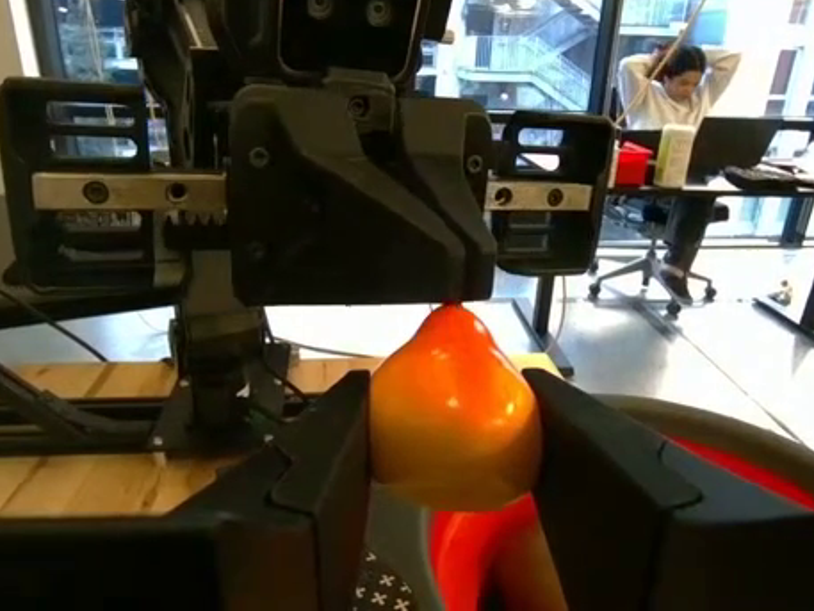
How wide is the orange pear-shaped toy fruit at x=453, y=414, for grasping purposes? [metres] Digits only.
0.026
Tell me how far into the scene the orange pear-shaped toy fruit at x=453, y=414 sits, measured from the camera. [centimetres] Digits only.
8.6
